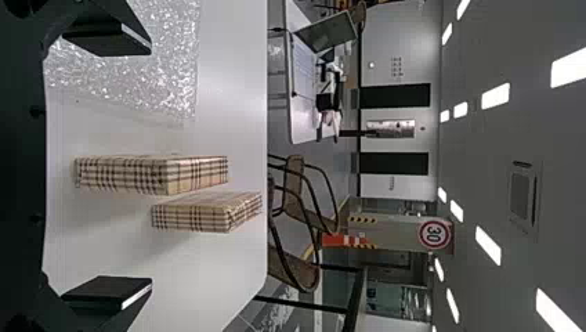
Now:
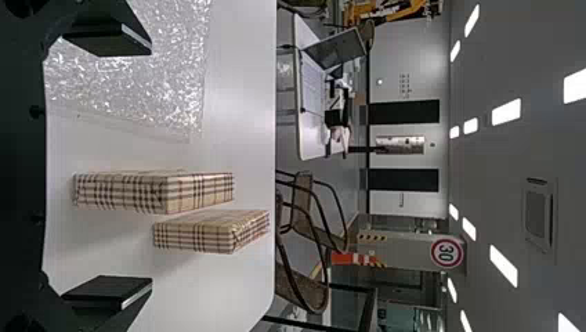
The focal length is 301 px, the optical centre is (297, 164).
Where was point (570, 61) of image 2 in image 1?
[560, 45]
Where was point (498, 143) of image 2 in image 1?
[487, 127]
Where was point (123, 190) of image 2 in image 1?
[124, 173]
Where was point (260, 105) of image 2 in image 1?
[252, 90]
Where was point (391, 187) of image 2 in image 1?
[382, 170]
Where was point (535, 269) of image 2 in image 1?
[517, 248]
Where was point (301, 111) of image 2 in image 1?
[293, 95]
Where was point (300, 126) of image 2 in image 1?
[291, 110]
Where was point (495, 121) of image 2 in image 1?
[485, 104]
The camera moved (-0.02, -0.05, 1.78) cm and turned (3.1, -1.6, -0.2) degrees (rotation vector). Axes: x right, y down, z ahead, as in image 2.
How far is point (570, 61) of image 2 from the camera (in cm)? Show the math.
In image 1: (560, 45)
Lens distortion: small
With the camera's turn undone = (560, 45) rotated by (-3.1, 1.6, 0.2) degrees = (570, 62)
Disparity in y = 62 - 61 = 1 px, too small to triangulate
Estimated depth ~ 304.8 cm
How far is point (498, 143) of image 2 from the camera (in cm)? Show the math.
In image 1: (487, 127)
Lens distortion: small
With the camera's turn undone = (487, 127) rotated by (-3.1, 1.6, 0.2) degrees = (498, 144)
Disparity in y = 144 - 143 = 1 px, too small to triangulate
Estimated depth ~ 495.2 cm
